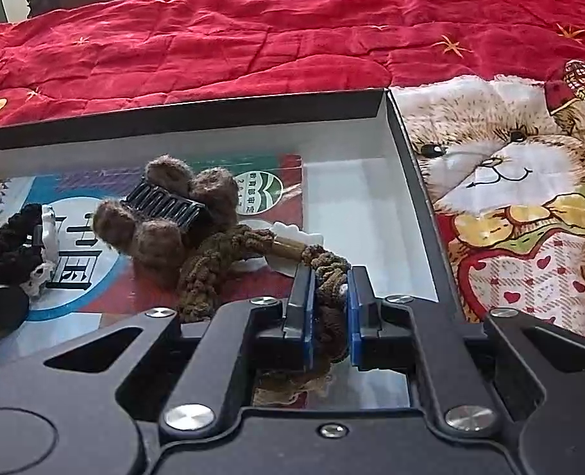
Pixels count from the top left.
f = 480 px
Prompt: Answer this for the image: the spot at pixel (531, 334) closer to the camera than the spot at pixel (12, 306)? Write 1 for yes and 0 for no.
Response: 1

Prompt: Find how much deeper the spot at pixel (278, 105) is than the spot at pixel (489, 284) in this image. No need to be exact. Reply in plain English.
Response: Estimated 0.05m.

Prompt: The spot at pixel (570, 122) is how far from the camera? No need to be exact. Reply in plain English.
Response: About 0.25m.

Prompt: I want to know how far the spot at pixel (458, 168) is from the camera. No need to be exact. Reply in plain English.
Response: Maybe 0.23m.

